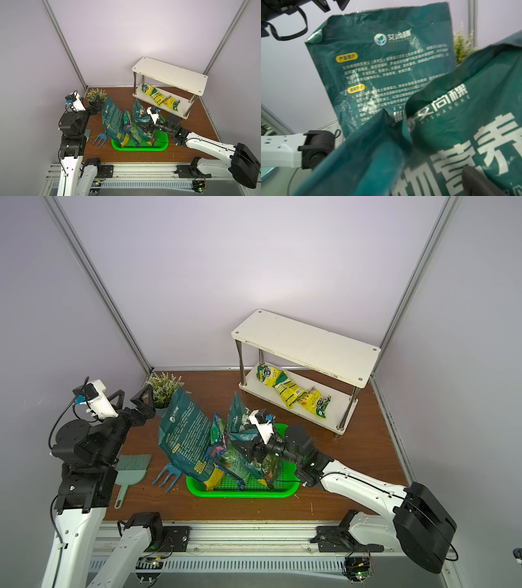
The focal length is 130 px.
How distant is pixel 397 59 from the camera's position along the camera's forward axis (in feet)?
0.673

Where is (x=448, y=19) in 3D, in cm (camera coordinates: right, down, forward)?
(9.7, -12.2, 21.1)

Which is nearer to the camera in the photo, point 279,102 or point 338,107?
point 338,107

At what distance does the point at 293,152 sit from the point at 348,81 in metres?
0.233

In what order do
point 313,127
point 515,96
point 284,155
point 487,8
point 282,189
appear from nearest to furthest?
point 515,96
point 284,155
point 282,189
point 487,8
point 313,127

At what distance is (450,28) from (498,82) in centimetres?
15.9

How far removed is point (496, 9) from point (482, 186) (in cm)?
65.9

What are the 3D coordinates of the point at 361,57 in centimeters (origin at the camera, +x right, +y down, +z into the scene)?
(-4.5, -5.7, 19.6)

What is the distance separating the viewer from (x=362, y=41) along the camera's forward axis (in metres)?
0.191

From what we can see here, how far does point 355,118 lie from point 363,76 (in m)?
0.066

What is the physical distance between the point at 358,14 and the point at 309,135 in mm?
306

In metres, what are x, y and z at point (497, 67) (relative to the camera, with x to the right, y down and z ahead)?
(0.078, -0.021, 0.090)

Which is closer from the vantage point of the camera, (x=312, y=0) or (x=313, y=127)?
(x=312, y=0)

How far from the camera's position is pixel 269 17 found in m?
0.214

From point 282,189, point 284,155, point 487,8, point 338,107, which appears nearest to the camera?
point 338,107

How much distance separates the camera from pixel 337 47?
0.186m

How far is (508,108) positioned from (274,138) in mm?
434

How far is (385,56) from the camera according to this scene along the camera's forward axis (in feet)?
0.660

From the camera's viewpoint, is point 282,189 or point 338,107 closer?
point 338,107

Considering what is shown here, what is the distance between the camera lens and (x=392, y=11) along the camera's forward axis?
19.4 cm

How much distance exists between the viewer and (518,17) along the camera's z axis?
16.72 inches

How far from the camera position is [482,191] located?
6.5 cm

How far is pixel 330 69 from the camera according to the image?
0.193m
